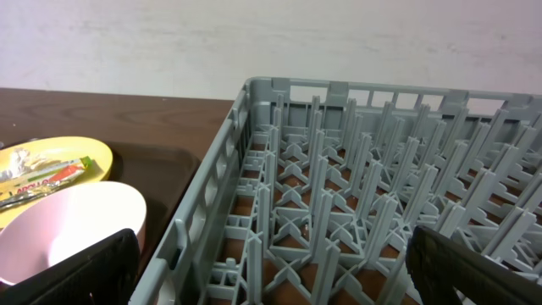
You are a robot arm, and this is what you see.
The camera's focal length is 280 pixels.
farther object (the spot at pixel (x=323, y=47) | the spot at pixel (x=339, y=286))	The spot at pixel (x=323, y=47)
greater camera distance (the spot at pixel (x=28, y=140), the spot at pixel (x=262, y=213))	The spot at pixel (x=28, y=140)
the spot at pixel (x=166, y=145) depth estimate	0.453 m
